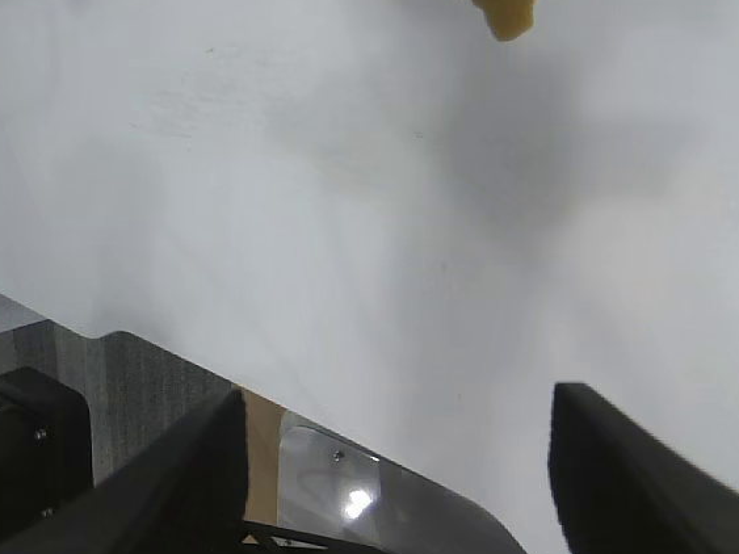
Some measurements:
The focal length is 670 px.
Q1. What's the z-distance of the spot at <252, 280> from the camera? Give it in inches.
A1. around 16.3 inches

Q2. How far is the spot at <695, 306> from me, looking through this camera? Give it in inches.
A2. around 10.9 inches

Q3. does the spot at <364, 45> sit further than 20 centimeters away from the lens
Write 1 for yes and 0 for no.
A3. 1

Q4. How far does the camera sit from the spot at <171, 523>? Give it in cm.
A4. around 8.7 centimeters

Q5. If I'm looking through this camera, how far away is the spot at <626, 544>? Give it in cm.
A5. around 8.9 centimeters

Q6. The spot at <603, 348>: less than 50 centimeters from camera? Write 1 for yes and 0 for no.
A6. 1

